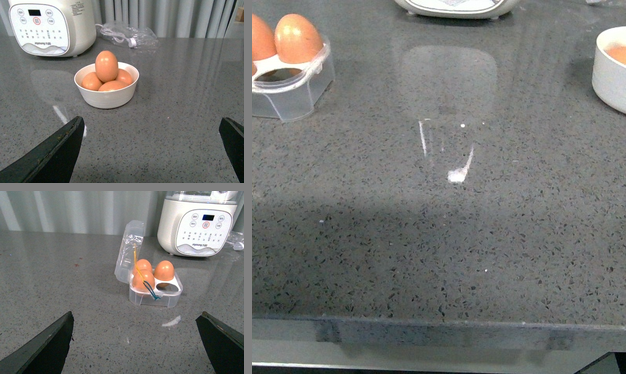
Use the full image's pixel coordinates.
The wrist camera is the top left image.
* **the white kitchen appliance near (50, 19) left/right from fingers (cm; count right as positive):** -21.8
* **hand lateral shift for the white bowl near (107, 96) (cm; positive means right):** -5.3
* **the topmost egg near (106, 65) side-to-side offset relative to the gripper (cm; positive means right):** -5.8
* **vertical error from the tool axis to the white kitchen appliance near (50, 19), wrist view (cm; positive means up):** 0.2
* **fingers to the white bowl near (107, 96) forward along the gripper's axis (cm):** 14.9
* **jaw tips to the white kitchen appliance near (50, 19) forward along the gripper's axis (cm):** 36.0
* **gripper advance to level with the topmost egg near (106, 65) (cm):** 19.5
